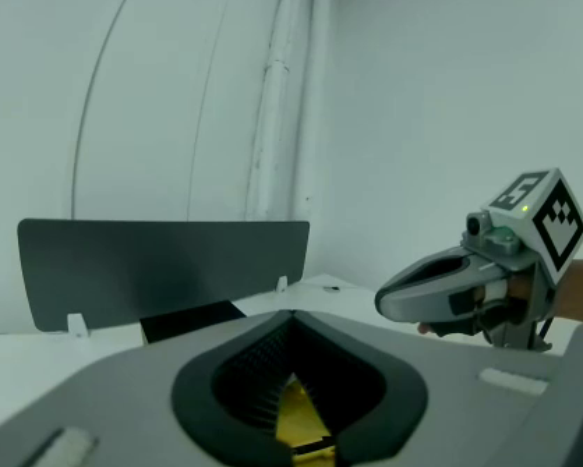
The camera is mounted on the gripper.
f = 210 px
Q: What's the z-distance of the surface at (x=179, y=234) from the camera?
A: Approx. 45.3 centimeters
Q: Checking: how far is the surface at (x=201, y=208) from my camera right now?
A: Approx. 61.2 centimeters
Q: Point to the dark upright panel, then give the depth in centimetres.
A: (x=161, y=266), 44.1 centimeters
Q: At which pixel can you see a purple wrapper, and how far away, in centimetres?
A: There isn't a purple wrapper in this view.
